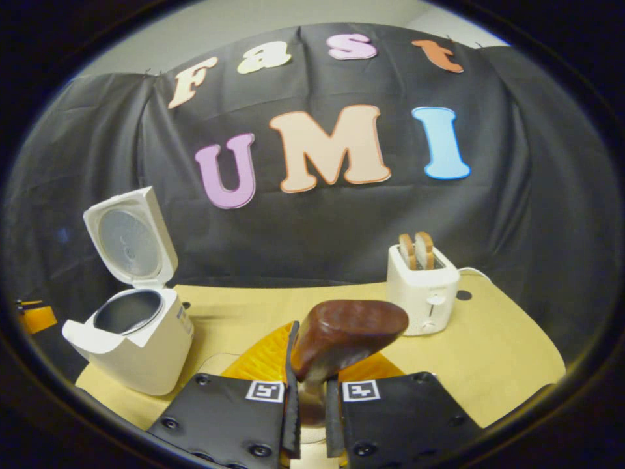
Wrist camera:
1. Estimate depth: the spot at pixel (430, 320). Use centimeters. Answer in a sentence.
The spot at pixel (430, 320) lies at roughly 34.7 cm from the camera.
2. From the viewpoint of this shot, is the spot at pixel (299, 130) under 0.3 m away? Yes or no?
no
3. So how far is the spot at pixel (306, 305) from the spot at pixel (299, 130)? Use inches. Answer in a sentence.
Measured point to point, the spot at pixel (306, 305) and the spot at pixel (299, 130) are 24.7 in apart.
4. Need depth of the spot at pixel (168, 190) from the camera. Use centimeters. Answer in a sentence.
The spot at pixel (168, 190) lies at roughly 67.5 cm from the camera.
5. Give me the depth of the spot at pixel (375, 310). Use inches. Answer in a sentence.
Looking through the camera, the spot at pixel (375, 310) is about 2.7 in away.
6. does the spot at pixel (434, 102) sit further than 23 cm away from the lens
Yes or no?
yes
